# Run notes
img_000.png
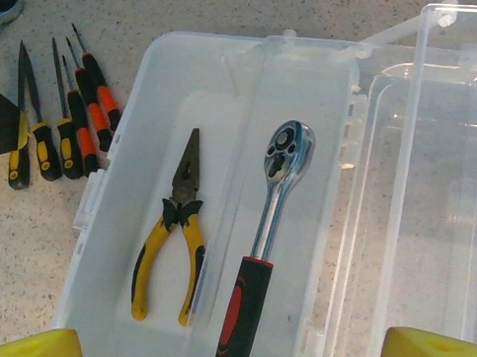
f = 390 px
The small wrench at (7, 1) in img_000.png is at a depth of 0.423 metres.
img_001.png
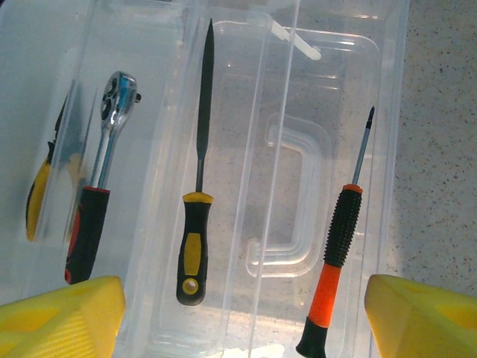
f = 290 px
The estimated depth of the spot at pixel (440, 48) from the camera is 0.297 metres.
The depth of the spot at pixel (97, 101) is 0.299 metres.
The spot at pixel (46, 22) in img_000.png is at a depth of 0.425 metres.
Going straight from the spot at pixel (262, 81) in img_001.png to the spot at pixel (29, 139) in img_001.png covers 0.235 metres.
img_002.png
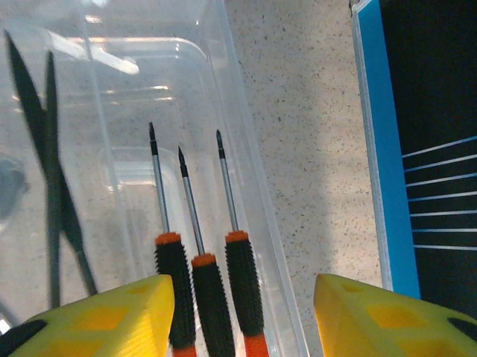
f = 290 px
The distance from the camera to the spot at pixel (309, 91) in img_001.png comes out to 0.295 metres.
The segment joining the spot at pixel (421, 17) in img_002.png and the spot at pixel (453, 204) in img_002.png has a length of 0.224 metres.
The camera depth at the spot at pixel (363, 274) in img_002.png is 0.303 metres.
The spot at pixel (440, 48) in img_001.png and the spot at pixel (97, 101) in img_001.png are 0.357 metres apart.
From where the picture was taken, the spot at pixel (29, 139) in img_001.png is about 0.279 metres away.
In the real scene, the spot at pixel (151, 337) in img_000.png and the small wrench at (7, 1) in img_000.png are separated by 0.390 metres, point to point.
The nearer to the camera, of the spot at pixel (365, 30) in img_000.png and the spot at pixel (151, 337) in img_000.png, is the spot at pixel (151, 337) in img_000.png.
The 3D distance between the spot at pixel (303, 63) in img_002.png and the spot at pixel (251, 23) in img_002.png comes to 0.070 metres.
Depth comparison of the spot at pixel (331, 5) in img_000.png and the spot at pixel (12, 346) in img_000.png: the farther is the spot at pixel (331, 5) in img_000.png.
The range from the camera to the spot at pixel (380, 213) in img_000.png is 0.295 metres.
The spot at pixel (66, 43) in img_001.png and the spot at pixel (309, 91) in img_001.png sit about 0.253 metres from each other.
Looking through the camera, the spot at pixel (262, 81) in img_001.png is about 0.298 metres away.
